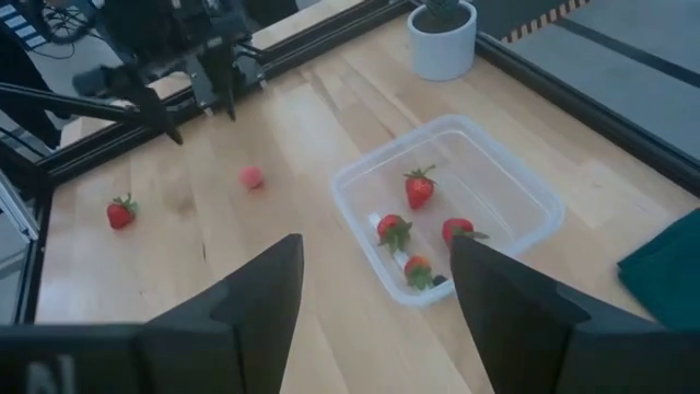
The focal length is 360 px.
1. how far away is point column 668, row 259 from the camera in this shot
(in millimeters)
290 mm from the camera.
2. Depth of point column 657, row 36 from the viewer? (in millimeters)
I'd estimate 1765 mm.
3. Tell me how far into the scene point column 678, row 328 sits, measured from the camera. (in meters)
Looks like 0.274 m.
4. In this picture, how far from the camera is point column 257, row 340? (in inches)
Estimated at 2.4 in.
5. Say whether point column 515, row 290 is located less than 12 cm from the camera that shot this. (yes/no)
yes
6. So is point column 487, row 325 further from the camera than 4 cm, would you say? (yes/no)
yes
